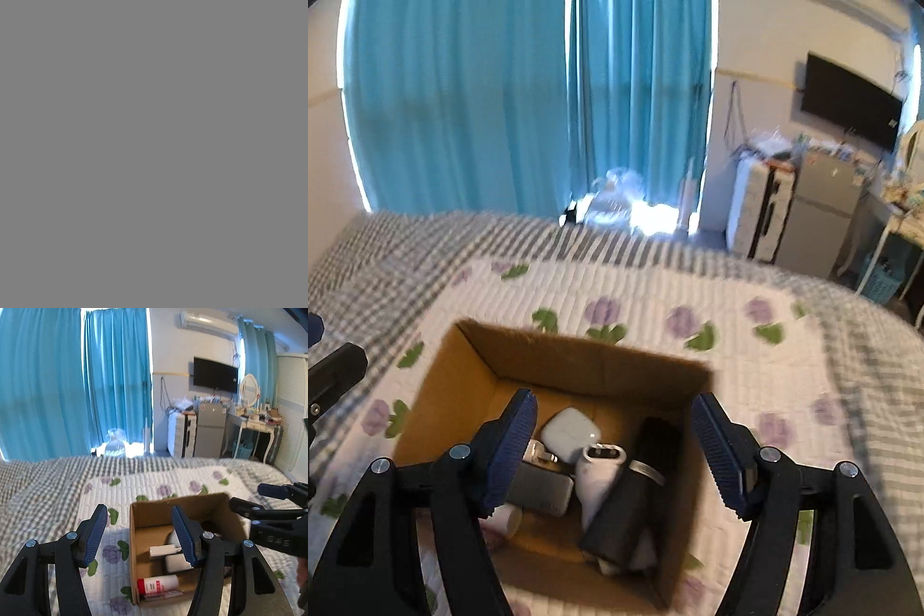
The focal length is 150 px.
Prompt: I'd like the distance from the camera to the small fridge at 210,431.
Response: Estimated at 169.1 centimeters.

Prompt: I'm trying to tell which is farther from the camera, the red-capped white tube at 158,585 or the dressing table at 256,426.
Response: The dressing table sits farther back.

Prompt: distance the red-capped white tube at 158,585 and the dressing table at 256,426
Response: Estimated: 204.3 centimeters.

Prompt: How long would a straight line from the small fridge at 210,431 to the spot at pixel 218,490 be?
Response: About 144.4 centimeters apart.

Prompt: If I'm looking through this camera, how far away is the spot at pixel 175,433?
Response: That's 166.4 centimeters.

